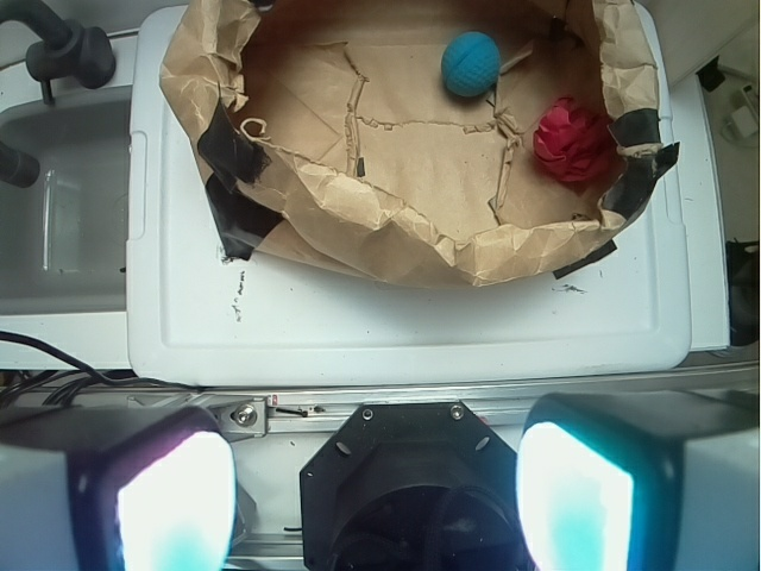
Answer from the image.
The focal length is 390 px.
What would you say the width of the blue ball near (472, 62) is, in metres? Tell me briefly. To grasp the blue ball near (472, 62), the gripper must open about 0.040 metres.
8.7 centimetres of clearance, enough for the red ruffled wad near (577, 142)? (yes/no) Yes.
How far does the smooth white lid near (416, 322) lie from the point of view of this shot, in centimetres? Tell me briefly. Along the camera's viewing axis, the smooth white lid near (416, 322) is 27.7 centimetres out.
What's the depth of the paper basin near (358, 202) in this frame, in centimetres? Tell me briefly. The camera is separated from the paper basin near (358, 202) by 18.1 centimetres.
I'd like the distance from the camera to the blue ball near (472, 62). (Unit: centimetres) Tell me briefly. Looking through the camera, the blue ball near (472, 62) is about 25.9 centimetres away.
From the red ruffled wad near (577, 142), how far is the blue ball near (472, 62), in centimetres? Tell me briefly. Straight-line distance, the red ruffled wad near (577, 142) to the blue ball near (472, 62): 8.9 centimetres.
